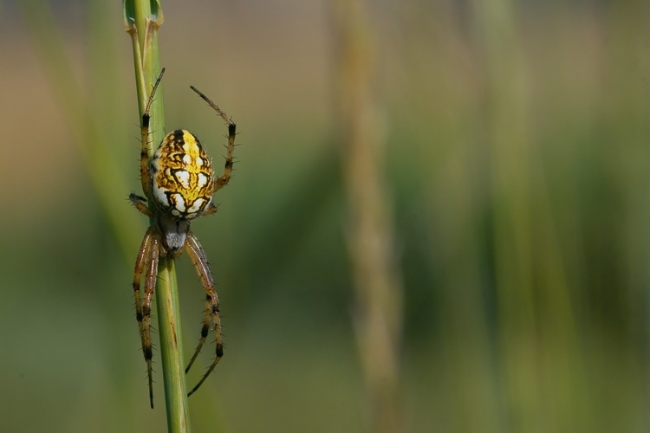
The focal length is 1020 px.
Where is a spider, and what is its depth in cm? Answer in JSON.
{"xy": [173, 219], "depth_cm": 7.5}
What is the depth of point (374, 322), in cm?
5.7
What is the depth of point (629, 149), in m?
0.075
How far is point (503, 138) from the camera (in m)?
0.071
